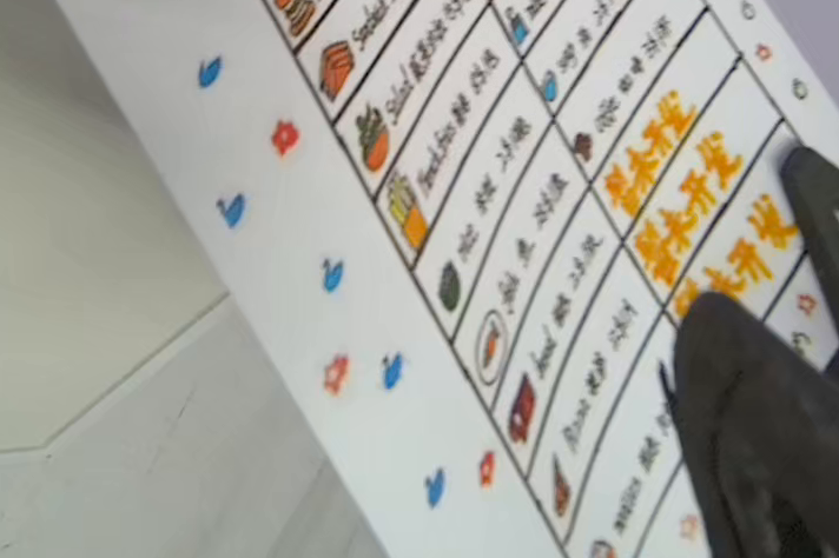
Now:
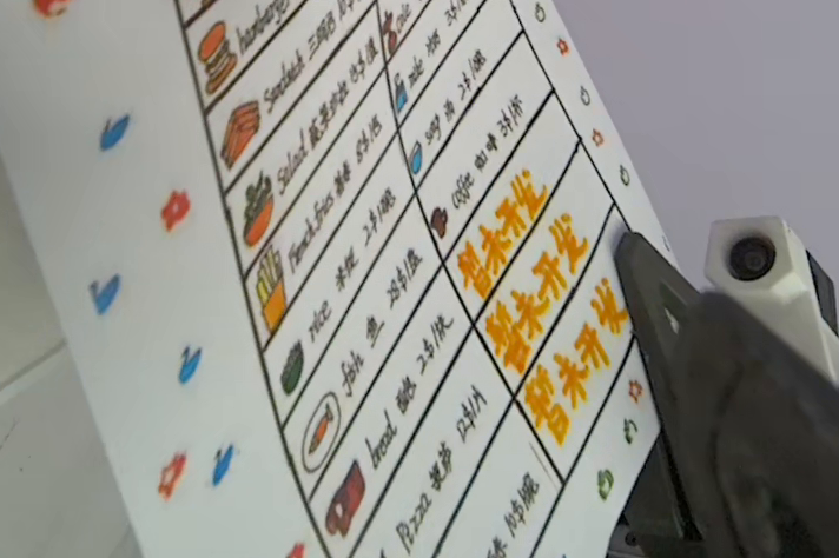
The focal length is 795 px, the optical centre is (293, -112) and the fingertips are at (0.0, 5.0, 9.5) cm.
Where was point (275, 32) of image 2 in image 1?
out of view
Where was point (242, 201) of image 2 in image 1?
[353, 130]
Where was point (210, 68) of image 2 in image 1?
[290, 14]
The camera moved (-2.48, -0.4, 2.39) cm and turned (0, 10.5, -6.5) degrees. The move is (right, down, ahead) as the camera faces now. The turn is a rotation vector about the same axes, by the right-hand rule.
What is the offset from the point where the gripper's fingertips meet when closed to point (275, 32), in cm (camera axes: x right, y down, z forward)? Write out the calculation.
Same point in image 1: out of view, so can't triangulate
Depth by eye ~ 15.9 cm
Right of the camera ~ -0.4 cm
Down from the camera ~ 2.7 cm
From the fingertips = (right, down, depth) - fingertips = (-0.4, 2.7, 15.9) - (0.0, 5.0, 9.5) = (-0.4, -2.3, 6.4) cm
Is that point where the fingertips would close? no
